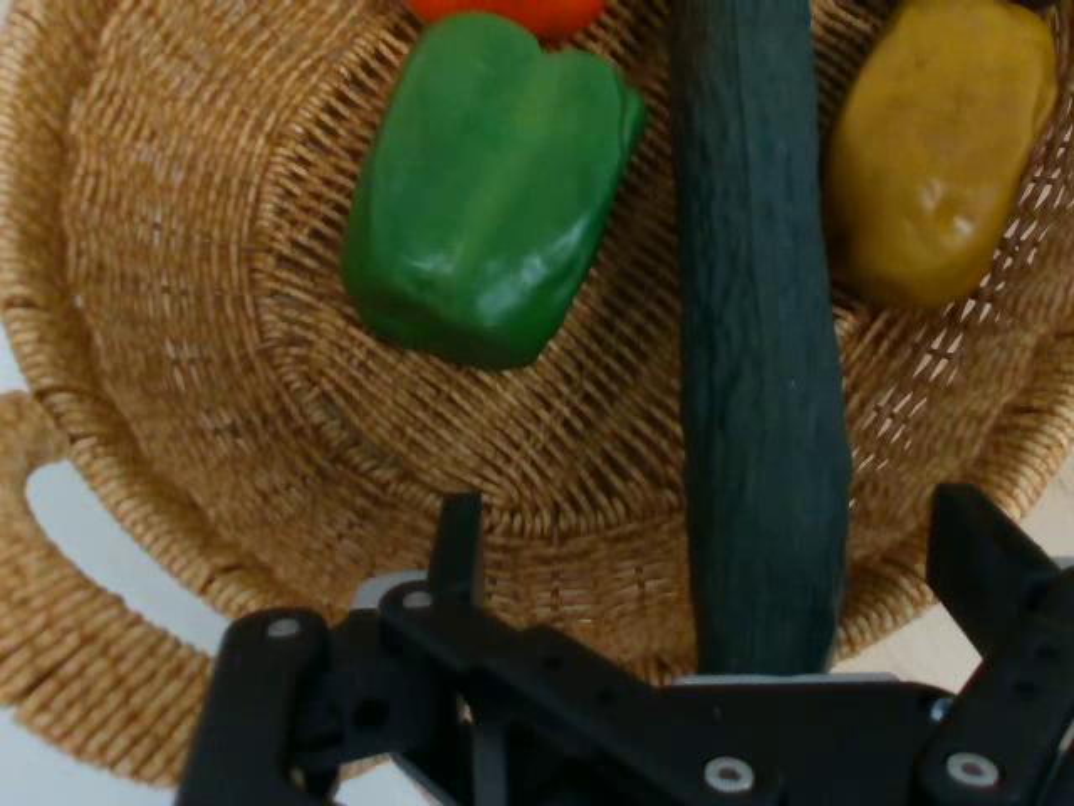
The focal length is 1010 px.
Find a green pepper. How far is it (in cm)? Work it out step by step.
Pixel: (505, 143)
Opposite edges: (422, 349), (543, 52)
Size in pixels = √((543 − 422)² + (349 − 52)²) = 321 px
Physical size ≈ 8.0 cm
Depth = focal length × physical size / size in pixels = 1010 × 8.0 / 321 = 25.2 cm
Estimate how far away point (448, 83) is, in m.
0.240
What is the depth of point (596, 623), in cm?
25.9
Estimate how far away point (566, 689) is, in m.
0.109
